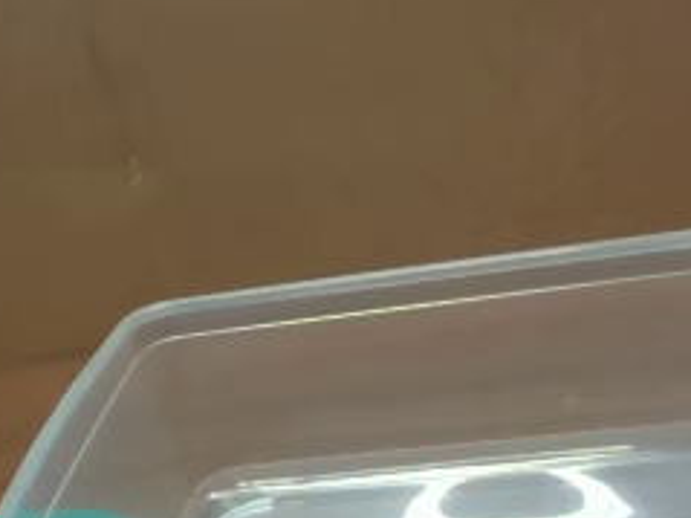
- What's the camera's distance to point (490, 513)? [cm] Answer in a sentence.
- From where the picture was taken, point (490, 513) is about 40.2 cm away.
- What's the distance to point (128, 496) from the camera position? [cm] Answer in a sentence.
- The z-distance from the camera to point (128, 496) is 37.3 cm.
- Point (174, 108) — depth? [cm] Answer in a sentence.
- From the viewpoint of this photo, point (174, 108) is 58.8 cm away.
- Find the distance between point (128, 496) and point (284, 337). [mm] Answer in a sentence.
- The real-world distance between point (128, 496) and point (284, 337) is approximately 97 mm.
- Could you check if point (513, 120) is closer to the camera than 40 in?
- Yep
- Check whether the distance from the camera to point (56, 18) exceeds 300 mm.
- Yep
